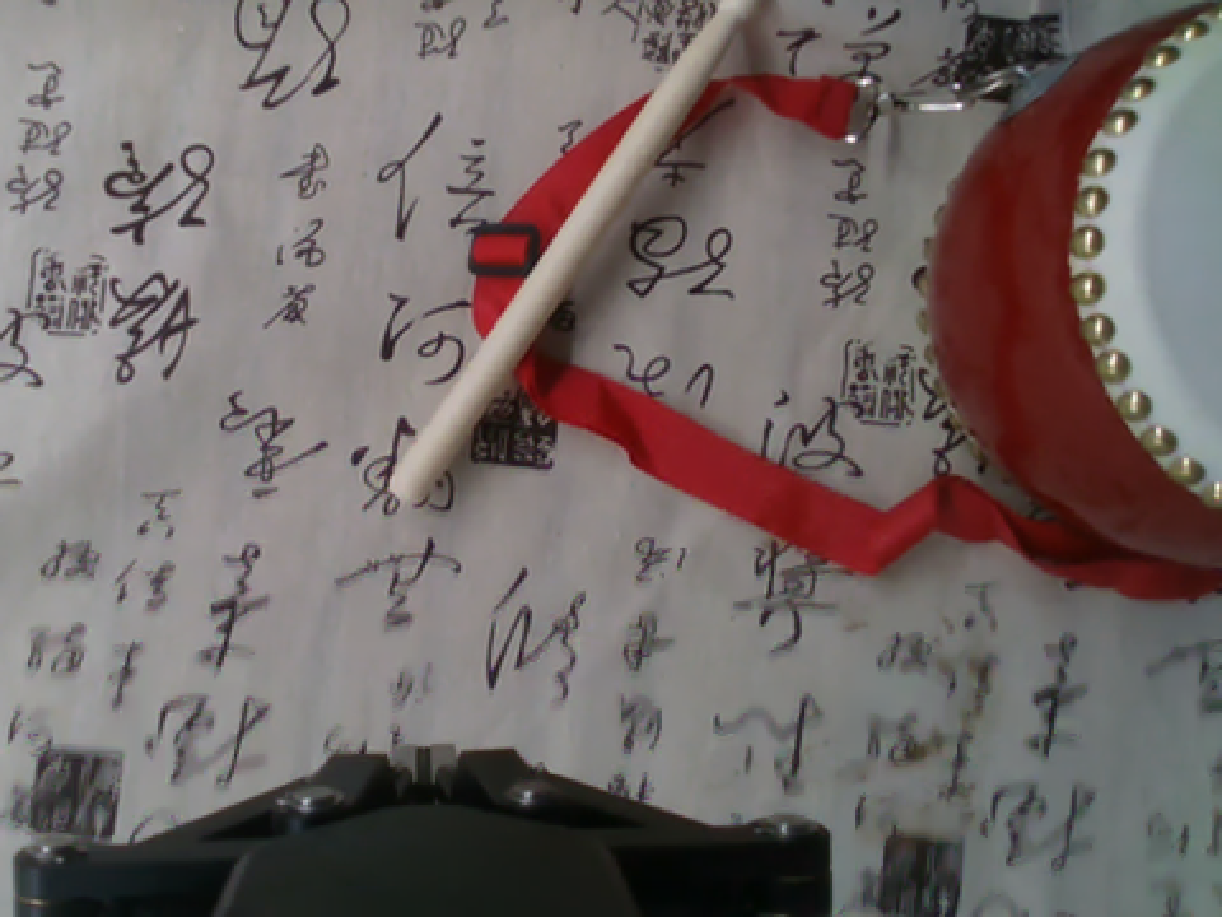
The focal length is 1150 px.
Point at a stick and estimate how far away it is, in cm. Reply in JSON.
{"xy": [645, 141], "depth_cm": 41.3}
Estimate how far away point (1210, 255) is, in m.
0.325
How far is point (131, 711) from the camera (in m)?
0.409
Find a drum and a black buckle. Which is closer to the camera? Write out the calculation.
Drum: pixel (1090, 250), depth ~ 33.1 cm
Black buckle: pixel (525, 230), depth ~ 41.9 cm
Comparison: 33.1 < 41.9
Closer: drum
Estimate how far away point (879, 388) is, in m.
0.435
